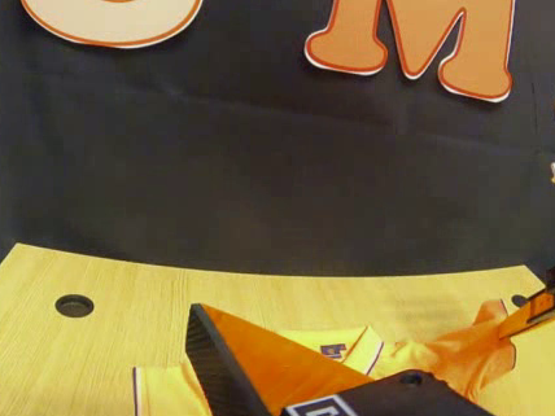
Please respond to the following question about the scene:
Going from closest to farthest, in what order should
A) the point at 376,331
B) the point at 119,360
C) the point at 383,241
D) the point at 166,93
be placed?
the point at 119,360 → the point at 166,93 → the point at 376,331 → the point at 383,241

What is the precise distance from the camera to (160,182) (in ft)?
2.083

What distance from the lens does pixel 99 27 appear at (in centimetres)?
49.2

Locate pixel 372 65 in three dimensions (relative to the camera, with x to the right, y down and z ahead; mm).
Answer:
(154, -216, 568)

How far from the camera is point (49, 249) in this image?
2.209 feet

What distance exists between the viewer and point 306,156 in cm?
64.1

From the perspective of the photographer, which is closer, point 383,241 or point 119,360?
point 119,360

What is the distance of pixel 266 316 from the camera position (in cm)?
63.3

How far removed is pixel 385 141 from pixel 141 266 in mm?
467

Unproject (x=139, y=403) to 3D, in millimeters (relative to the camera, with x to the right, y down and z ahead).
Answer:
(-127, 263, 421)

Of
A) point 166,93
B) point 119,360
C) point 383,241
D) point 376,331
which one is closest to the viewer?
point 119,360

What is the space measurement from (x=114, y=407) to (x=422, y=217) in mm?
597

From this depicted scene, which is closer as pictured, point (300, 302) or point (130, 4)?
point (130, 4)

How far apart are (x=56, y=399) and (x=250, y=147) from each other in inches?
18.45

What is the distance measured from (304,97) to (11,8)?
0.474 meters

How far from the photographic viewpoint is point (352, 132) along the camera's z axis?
2.061 feet

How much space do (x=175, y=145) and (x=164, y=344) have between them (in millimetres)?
329

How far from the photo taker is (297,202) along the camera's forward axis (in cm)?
68.6

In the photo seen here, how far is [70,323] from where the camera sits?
50.9 cm

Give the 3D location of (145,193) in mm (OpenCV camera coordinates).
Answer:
(-211, -25, 643)

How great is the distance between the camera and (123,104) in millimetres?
559

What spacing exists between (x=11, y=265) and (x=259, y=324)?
1.381 ft

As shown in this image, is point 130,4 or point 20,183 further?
point 20,183
